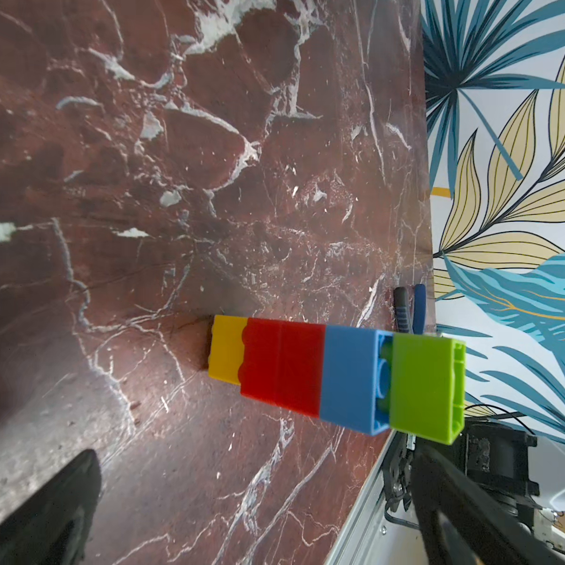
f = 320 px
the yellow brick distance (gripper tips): 72 mm
